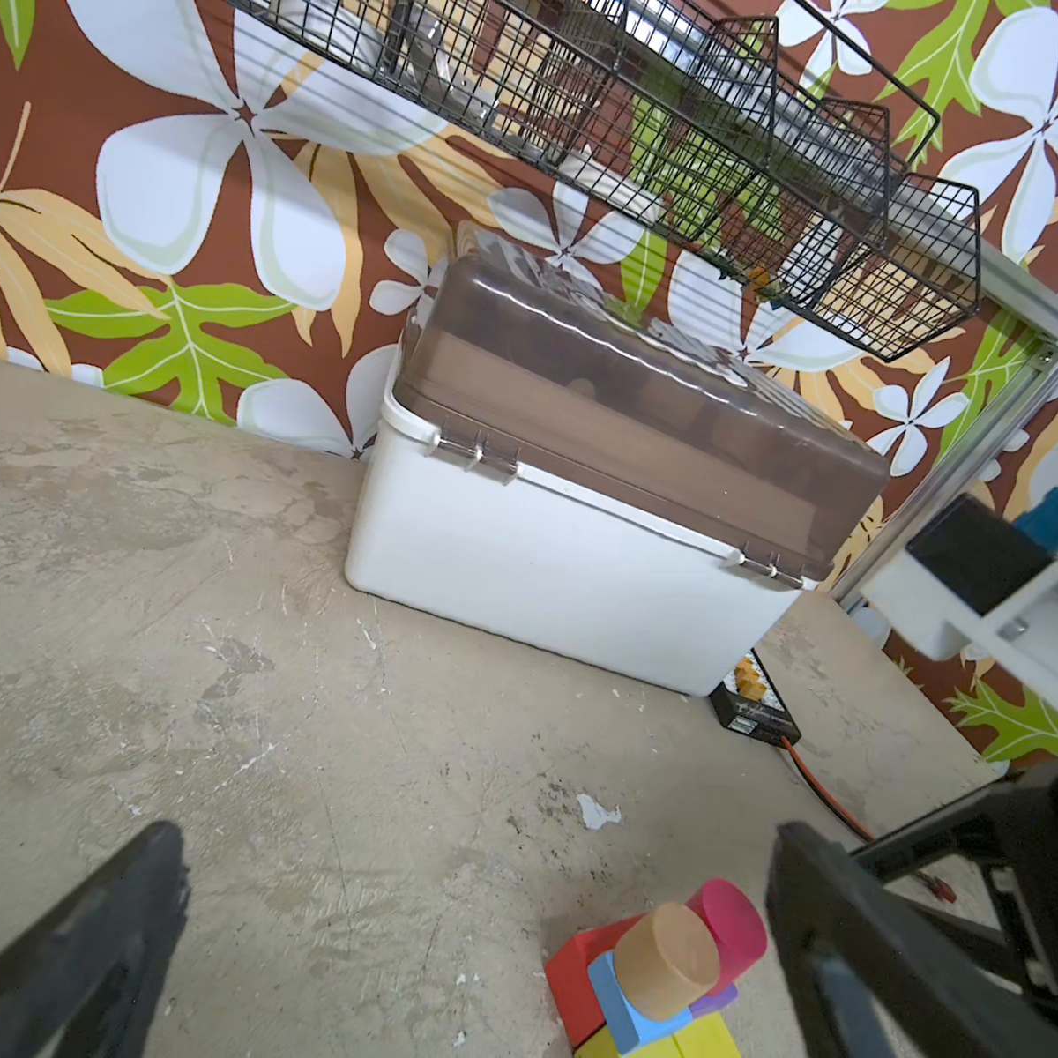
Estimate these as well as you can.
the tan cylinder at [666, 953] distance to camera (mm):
220
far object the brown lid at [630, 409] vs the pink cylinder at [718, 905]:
brown lid
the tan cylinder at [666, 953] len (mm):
40
